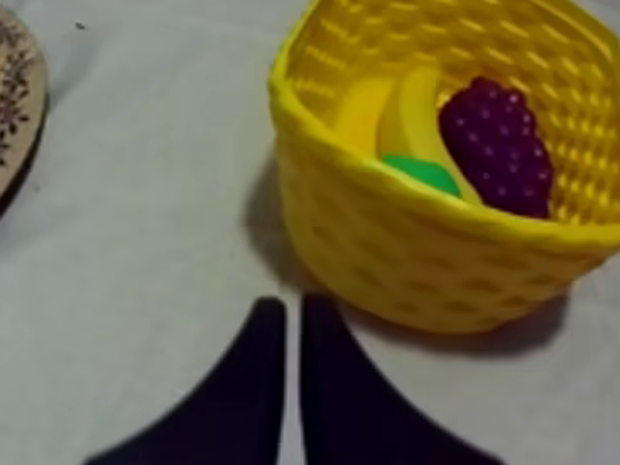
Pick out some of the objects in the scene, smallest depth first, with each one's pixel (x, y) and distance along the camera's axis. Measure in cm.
1. yellow toy banana: [409, 139]; 35.9 cm
2. purple toy grapes: [489, 129]; 37.0 cm

